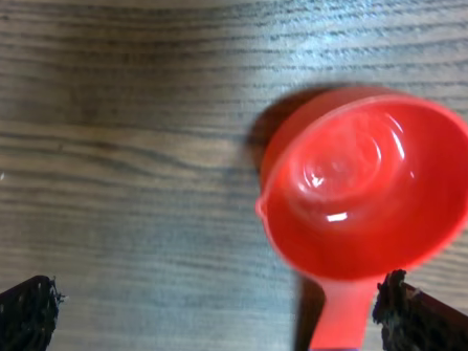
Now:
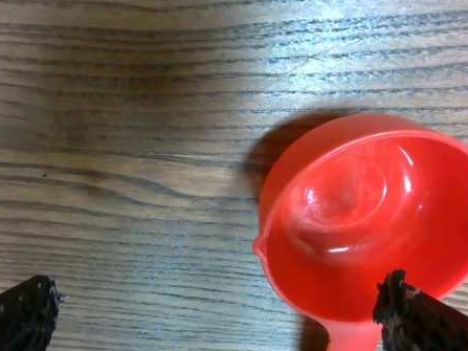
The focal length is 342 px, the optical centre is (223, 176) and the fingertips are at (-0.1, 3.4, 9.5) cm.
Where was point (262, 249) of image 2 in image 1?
[262, 211]
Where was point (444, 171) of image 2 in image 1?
[432, 138]
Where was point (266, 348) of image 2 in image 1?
[267, 312]
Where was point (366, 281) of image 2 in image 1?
[363, 245]
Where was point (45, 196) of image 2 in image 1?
[61, 167]
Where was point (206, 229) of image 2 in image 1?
[211, 199]
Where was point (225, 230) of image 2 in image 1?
[229, 199]
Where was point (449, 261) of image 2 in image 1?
[437, 225]
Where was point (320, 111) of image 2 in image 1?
[319, 86]
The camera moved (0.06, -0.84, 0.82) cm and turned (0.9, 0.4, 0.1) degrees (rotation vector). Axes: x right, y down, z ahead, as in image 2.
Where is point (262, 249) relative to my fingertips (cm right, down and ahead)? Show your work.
Match in image 1: (262, 211)
Lens distortion: small
Corrected for the turn = (262, 211) rotated by (-0.9, -0.4, -0.1) degrees = (260, 216)
Parallax in y = 216 − 249 = -33 px
Pixels from centre = 216 − 176 = 40 px
Depth = (focal length × move down − pixels from centre × move ahead) / parallax = (342 × (-0.84) − 40 × 0.82) / (-33) = (-287.28 − 32.8) / (-33) = -320.08 / (-33) = 9.7 cm
Right of the camera = (x − centre x) × depth / focal length = (262 − 223) × 9.7 / 342 = 1.1 cm
Down from the camera = (y − centre y) × depth / focal length = (249 − 176) × 9.7 / 342 = 2.1 cm
Offset = (right, down, depth) − fingertips = (1.1, 2.1, 9.7) − (-0.1, 3.4, 9.5) = (1.2, -1.3, 0.2) cm
If I closed now, would that point be between the fingertips? maybe
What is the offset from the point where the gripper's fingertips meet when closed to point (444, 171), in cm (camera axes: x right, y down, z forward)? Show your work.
Match in image 1: (432, 138)
Lens distortion: small
Corrected for the turn = (432, 138) rotated by (-0.9, -0.4, -0.1) degrees = (428, 143)
Parallax in y = 143 − 171 = -28 px
Pixels from centre = 143 − 176 = -33 px
Depth = (focal length × move down − pixels from centre × move ahead) / parallax = (342 × (-0.84) − (-33) × 0.82) / (-28) = (-287.28 − (-27.06)) / (-28) = -260.22 / (-28) = 9.3 cm
Right of the camera = (x − centre x) × depth / focal length = (444 − 223) × 9.3 / 342 = 6.0 cm
Down from the camera = (y − centre y) × depth / focal length = (171 − 176) × 9.3 / 342 = -0.1 cm
Offset = (right, down, depth) − fingertips = (6.0, -0.1, 9.3) − (-0.1, 3.4, 9.5) = (6.1, -3.5, -0.2) cm
If I closed now, would that point be between the fingertips? no
